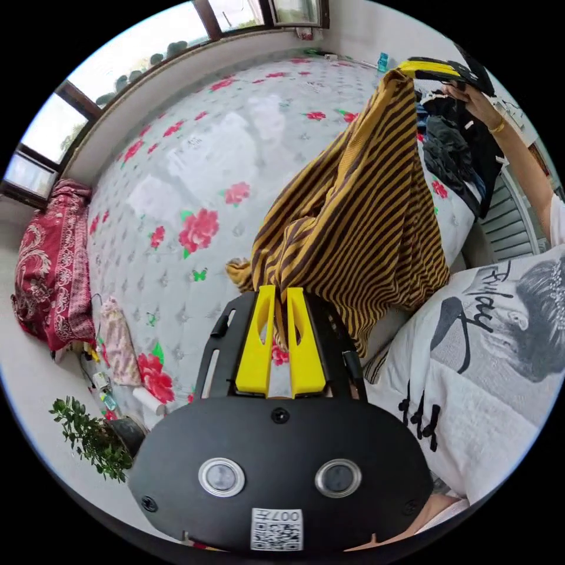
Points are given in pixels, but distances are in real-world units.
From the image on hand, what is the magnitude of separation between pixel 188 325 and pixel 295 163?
0.515 m

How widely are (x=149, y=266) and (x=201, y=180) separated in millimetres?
311

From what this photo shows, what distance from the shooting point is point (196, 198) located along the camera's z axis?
1.317 ft

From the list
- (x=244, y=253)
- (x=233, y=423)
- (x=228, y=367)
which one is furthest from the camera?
(x=244, y=253)

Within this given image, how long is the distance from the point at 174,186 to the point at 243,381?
62.8cm

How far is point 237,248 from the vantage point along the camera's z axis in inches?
14.78

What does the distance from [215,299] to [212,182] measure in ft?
1.112

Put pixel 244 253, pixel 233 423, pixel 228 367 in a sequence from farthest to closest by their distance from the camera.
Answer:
pixel 244 253
pixel 228 367
pixel 233 423

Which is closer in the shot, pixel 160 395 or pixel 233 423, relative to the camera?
pixel 233 423

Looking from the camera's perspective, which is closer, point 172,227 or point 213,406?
point 213,406

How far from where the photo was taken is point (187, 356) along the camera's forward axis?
37.3 centimetres

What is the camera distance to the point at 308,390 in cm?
6.1

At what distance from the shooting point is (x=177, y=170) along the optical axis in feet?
1.395

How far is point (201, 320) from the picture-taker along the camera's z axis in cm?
37.6

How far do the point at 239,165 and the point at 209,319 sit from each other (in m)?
0.436

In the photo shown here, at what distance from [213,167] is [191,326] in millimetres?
472

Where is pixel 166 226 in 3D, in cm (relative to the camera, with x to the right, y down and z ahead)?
(-36.5, -18.5, 41.0)

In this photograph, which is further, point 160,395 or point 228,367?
point 160,395

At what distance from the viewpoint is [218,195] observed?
1.287 ft

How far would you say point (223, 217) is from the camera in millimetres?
385

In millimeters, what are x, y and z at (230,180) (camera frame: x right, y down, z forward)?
(-154, -299, 392)

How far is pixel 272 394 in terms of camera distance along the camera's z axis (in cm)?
33.8

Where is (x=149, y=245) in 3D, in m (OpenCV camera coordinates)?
(-0.437, -0.133, 0.414)
